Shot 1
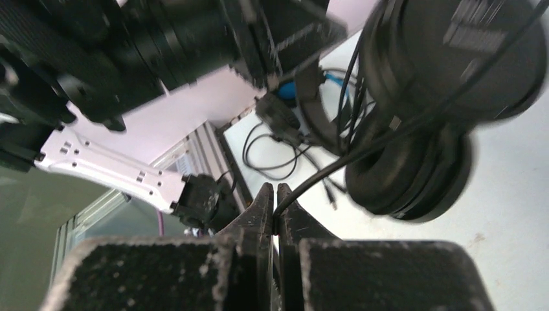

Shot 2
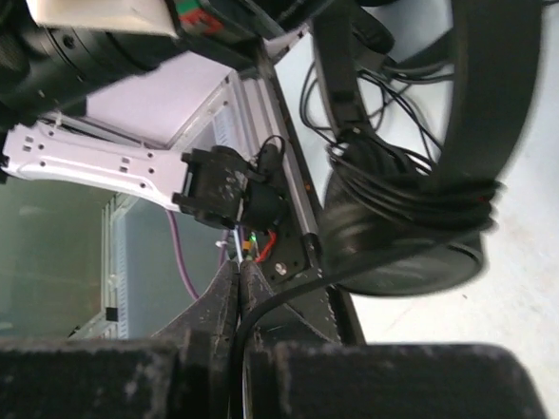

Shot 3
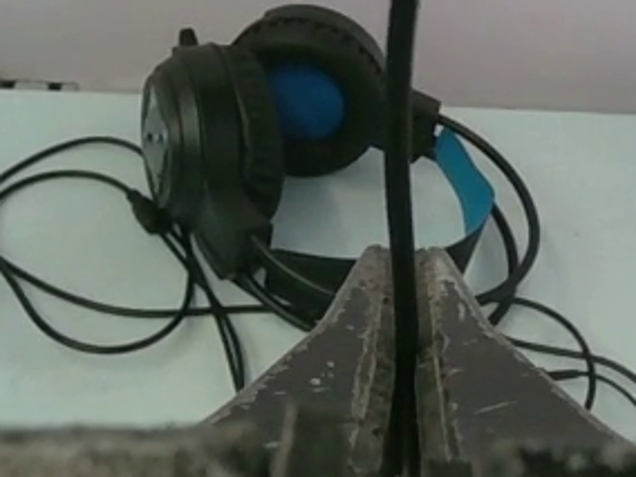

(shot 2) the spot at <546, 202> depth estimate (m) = 0.341
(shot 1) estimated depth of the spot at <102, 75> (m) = 0.162
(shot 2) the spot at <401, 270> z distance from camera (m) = 0.174
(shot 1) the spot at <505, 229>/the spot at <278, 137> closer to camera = spot at <505, 229>
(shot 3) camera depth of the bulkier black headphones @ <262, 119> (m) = 0.480
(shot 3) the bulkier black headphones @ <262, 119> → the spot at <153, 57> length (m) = 0.259
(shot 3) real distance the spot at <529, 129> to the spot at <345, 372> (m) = 0.611
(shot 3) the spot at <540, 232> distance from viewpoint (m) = 0.585
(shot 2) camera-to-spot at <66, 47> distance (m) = 0.168
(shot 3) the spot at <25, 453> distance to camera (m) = 0.037
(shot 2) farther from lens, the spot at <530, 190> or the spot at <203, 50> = spot at <530, 190>
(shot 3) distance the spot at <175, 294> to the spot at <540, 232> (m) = 0.227
